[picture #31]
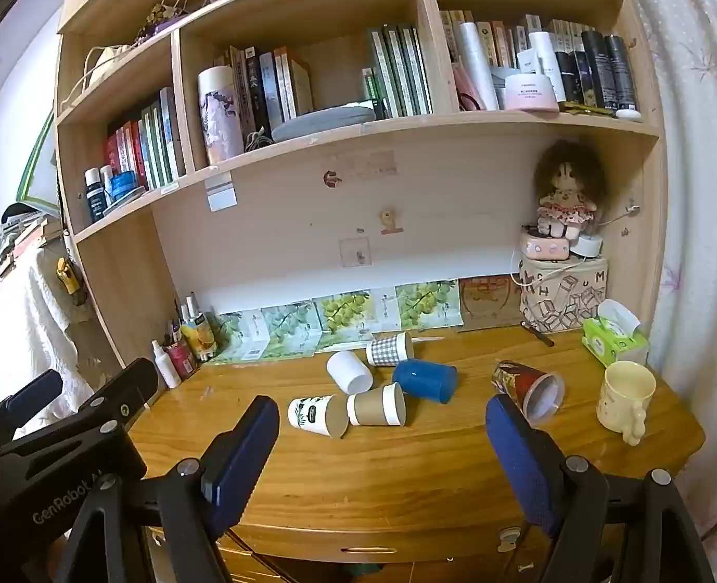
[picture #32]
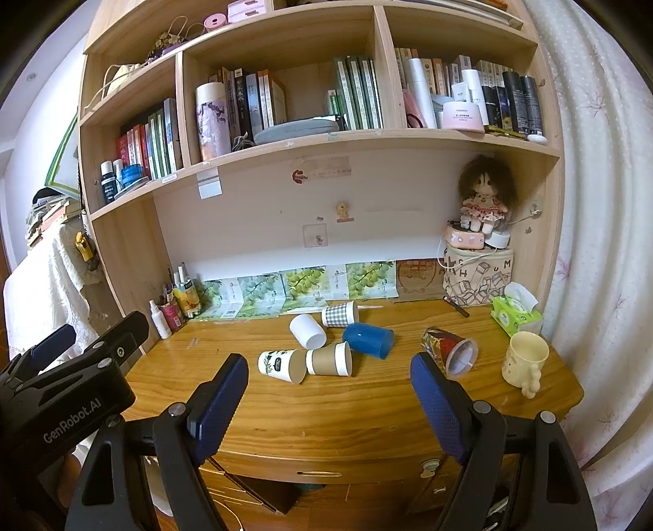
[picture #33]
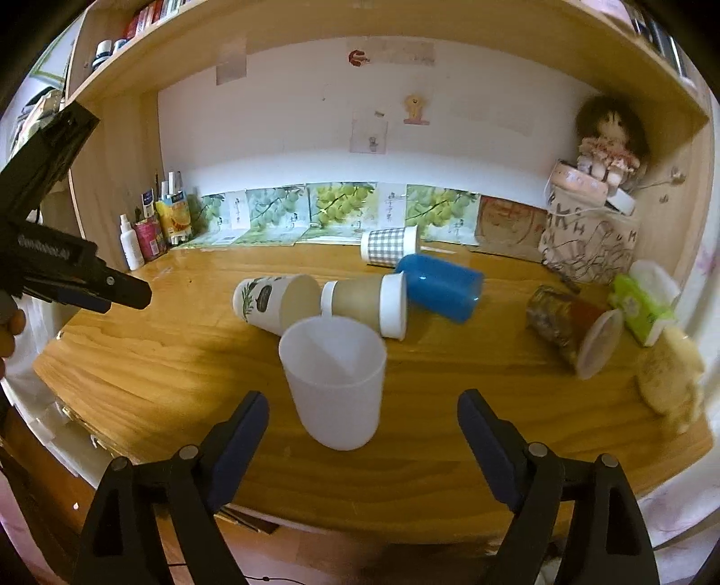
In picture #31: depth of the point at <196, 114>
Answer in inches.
16.4
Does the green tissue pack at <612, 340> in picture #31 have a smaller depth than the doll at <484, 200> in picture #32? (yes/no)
Yes
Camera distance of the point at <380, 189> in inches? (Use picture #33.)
20.6
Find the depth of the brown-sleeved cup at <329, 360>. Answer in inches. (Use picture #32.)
18.7
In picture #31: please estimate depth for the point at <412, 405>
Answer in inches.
20.7
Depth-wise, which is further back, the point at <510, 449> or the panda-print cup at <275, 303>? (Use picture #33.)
panda-print cup at <275, 303>
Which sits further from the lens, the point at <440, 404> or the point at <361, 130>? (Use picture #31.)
point at <440, 404>
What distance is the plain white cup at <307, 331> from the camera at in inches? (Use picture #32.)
22.6
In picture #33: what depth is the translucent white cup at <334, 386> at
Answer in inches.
5.6
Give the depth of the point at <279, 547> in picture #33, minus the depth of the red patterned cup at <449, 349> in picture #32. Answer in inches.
6.3
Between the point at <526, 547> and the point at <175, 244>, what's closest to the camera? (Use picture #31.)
point at <526, 547>
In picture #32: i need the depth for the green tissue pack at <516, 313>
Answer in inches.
18.8
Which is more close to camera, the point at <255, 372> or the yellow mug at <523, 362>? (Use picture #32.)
yellow mug at <523, 362>
